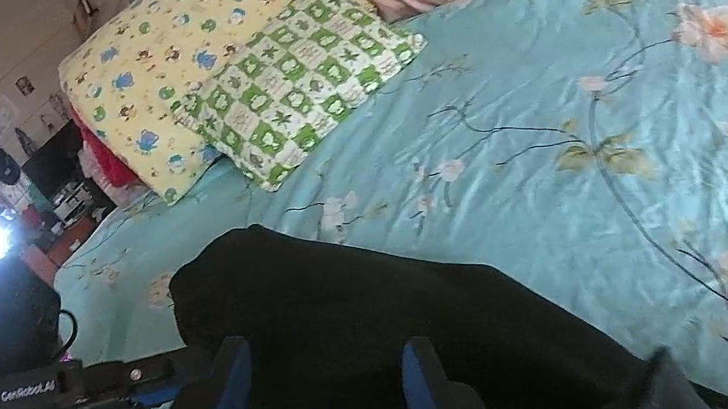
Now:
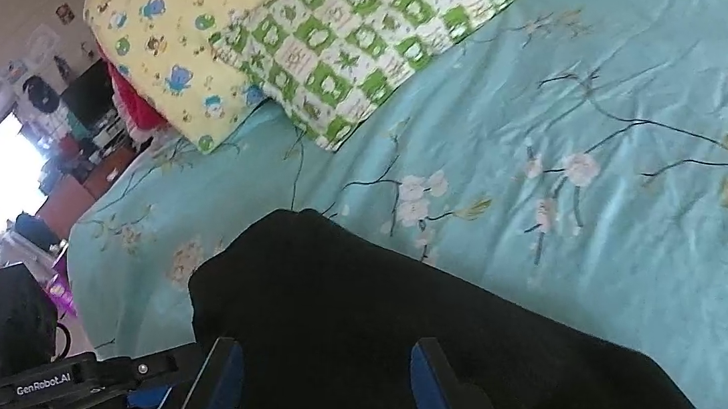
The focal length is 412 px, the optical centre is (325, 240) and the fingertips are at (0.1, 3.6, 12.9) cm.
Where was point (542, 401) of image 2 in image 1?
[434, 319]
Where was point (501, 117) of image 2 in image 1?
[398, 146]
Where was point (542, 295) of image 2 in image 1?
[421, 251]
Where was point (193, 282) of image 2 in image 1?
[172, 285]
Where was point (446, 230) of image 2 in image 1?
[356, 228]
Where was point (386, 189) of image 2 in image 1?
[314, 210]
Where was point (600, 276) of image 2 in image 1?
[462, 233]
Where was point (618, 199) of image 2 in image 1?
[476, 184]
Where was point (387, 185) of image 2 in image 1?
[315, 207]
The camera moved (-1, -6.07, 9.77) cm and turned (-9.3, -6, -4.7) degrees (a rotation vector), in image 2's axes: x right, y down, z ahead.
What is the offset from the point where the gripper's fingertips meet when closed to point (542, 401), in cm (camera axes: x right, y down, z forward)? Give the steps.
Same point in image 1: (434, 319)
Lens distortion: too large to triangulate
Depth by eye ≈ 14.0 cm
Right of the camera ≈ 8.8 cm
Down from the camera ≈ 6.5 cm
Offset = (right, down, depth) - fingertips = (8.8, 6.5, 14.0) - (0.1, 3.6, 12.9) = (8.7, 2.9, 1.1) cm
Is that point where the fingertips would close? no
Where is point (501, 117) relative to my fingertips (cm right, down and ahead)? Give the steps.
Same point in image 1: (398, 146)
Lens distortion: too large to triangulate
Depth by eye ≈ 30.2 cm
Right of the camera ≈ 14.3 cm
Down from the camera ≈ -9.9 cm
Offset = (right, down, depth) - fingertips = (14.3, -9.9, 30.2) - (0.1, 3.6, 12.9) = (14.2, -13.5, 17.3) cm
Is that point where the fingertips would close? no
